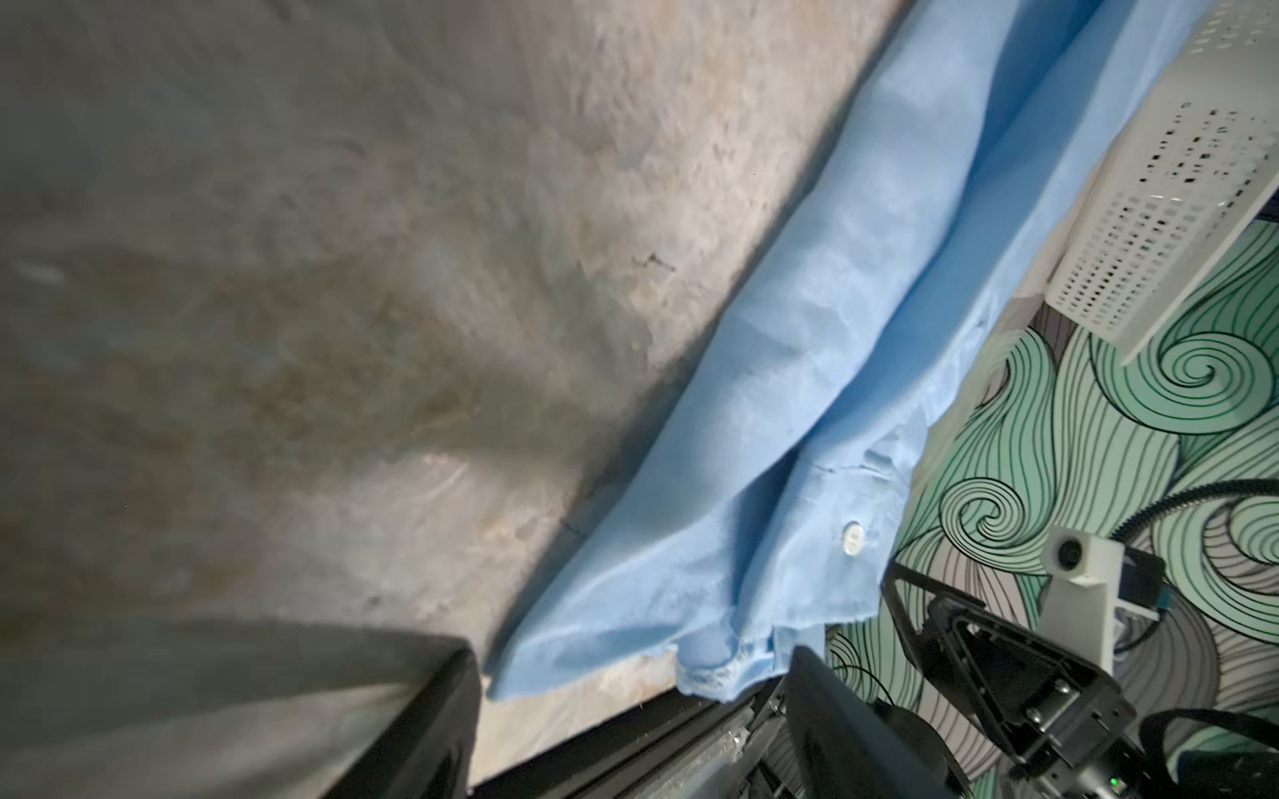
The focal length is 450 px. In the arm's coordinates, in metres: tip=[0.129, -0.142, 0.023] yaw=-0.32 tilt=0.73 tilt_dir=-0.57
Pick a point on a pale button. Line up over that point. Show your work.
Pale button: pixel (854, 534)
Spot straight below the gripper: (595, 625)
Offset right in the picture ≈ 0.082 m
Offset up in the picture ≈ -0.015 m, after correcting for the viewing angle (in raw pixels, the point is above the landing spot)
Picture right, in the arm's axes = (cos(yaw), sin(yaw)) = (cos(-0.32), sin(-0.32)) = (0.949, -0.315)
Picture up, in the arm's axes = (-sin(yaw), cos(yaw)) = (0.315, 0.949)
Move = offset right × picture right + offset up × picture up = 0.082 × (0.949, -0.315) + (-0.015) × (0.315, 0.949) = (0.073, -0.040) m
Goal = tip + move = (0.129, -0.142) + (0.073, -0.040) = (0.202, -0.182) m
Length of the move = √(0.073² + (-0.040)²) = 0.083 m
Lined up to begin with (within 0.02 m)? 0.083 ≥ 0.02, so no
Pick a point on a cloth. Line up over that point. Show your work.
Cloth: pixel (1001, 92)
Spot straight below the gripper: (595, 625)
Offset right in the picture ≈ 0.129 m
Offset up in the picture ≈ 0.091 m
Picture right, in the arm's axes = (cos(yaw), sin(yaw)) = (cos(-0.32), sin(-0.32)) = (0.949, -0.315)
Picture up, in the arm's axes = (-sin(yaw), cos(yaw)) = (0.315, 0.949)
Move = offset right × picture right + offset up × picture up = 0.129 × (0.949, -0.315) + 0.091 × (0.315, 0.949) = (0.151, 0.046) m
Goal = tip + move = (0.129, -0.142) + (0.151, 0.046) = (0.280, -0.096) m
Length of the move = √(0.151² + 0.046²) = 0.158 m
Lined up to begin with (within 0.02 m)? 0.158 ≥ 0.02, so no
